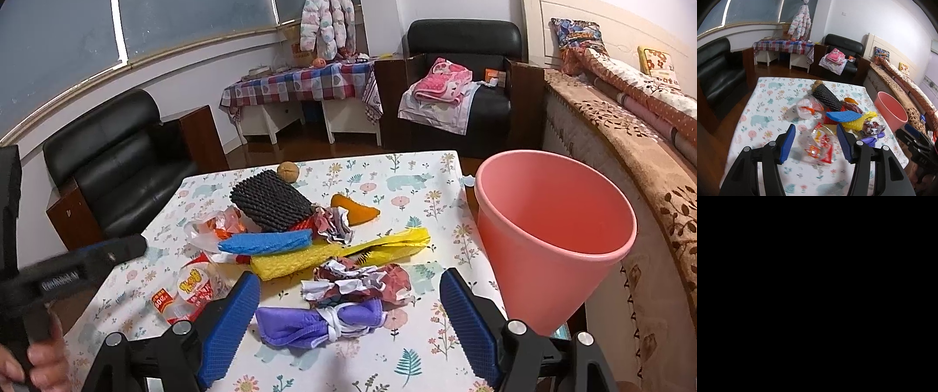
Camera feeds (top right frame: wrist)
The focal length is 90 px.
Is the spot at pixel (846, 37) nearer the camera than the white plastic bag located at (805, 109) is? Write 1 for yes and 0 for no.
0

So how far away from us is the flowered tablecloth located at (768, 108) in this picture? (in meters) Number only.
0.246

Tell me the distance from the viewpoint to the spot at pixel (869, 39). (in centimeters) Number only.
133.5

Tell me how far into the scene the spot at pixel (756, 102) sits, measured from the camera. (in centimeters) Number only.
25.0

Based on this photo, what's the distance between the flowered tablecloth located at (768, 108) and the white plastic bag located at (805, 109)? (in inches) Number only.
4.5

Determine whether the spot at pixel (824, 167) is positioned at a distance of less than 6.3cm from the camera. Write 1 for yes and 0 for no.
0

